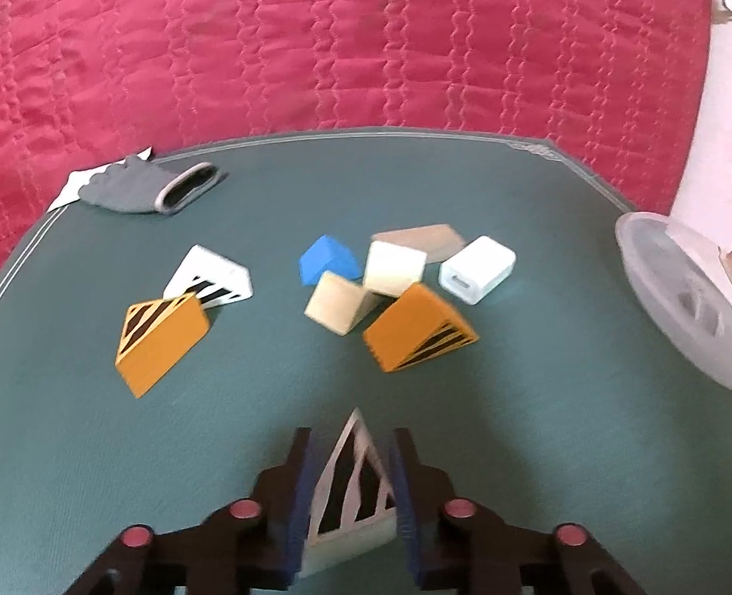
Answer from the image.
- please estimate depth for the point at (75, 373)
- Roughly 170 millimetres.
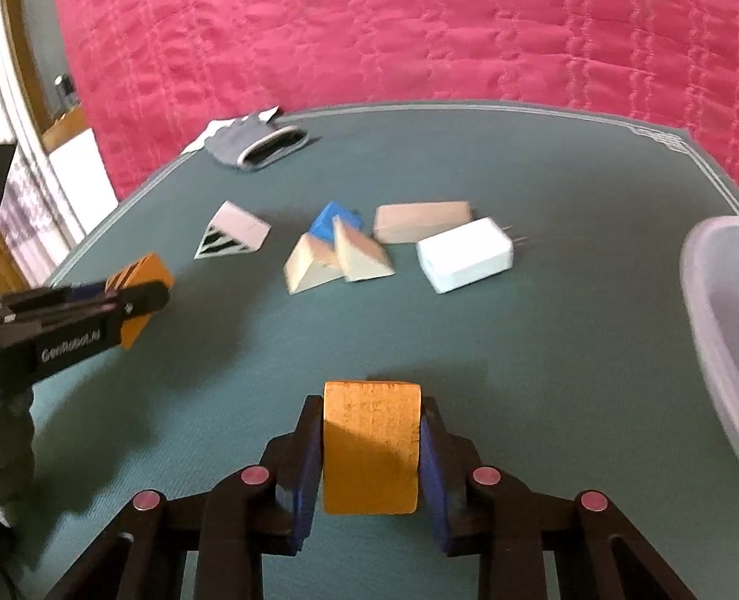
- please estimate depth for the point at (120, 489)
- Roughly 135 millimetres.
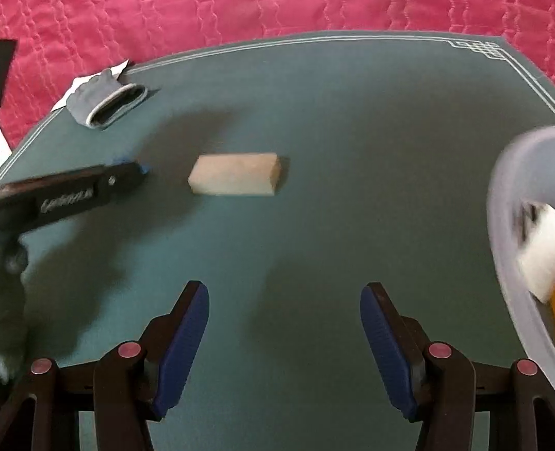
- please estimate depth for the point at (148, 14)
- Roughly 417 millimetres.
